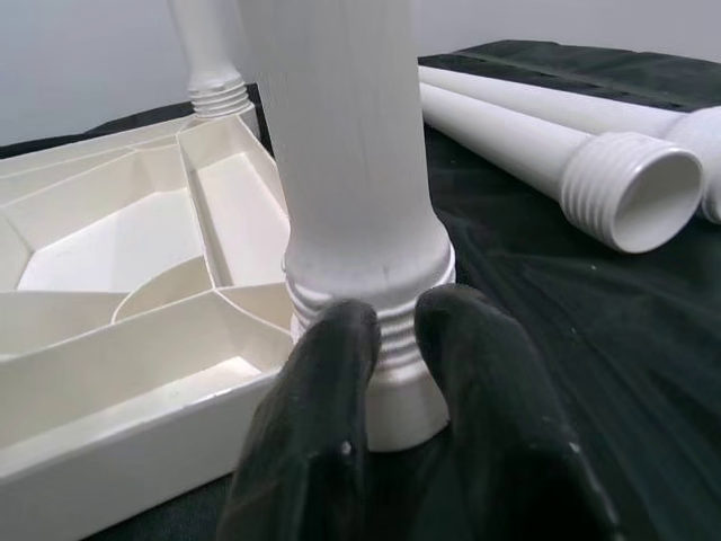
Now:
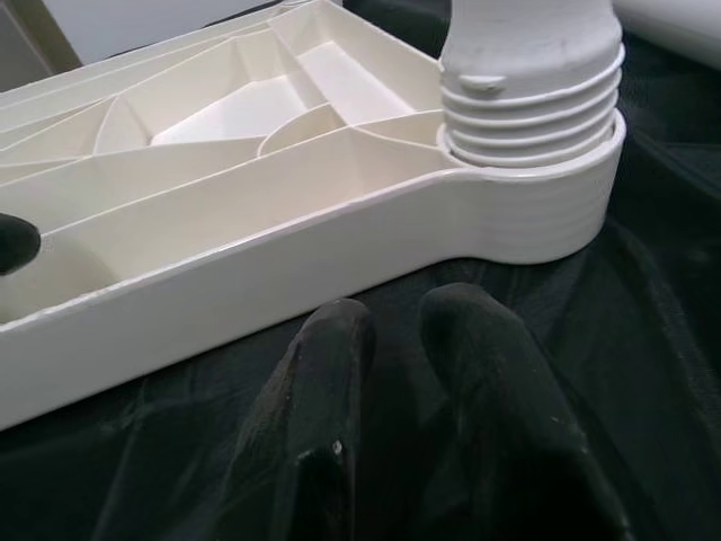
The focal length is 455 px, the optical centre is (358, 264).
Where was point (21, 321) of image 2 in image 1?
out of view
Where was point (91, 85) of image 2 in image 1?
out of view
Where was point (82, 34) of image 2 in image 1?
out of view
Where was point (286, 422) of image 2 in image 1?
on the gripper
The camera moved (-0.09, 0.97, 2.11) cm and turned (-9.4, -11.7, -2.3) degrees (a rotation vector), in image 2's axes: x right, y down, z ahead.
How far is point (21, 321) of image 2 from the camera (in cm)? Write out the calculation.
In image 1: out of view, so can't triangulate
Depth ≈ 12.2 cm
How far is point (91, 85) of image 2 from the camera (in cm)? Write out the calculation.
In image 1: out of view, so can't triangulate
Depth ≈ 31.2 cm
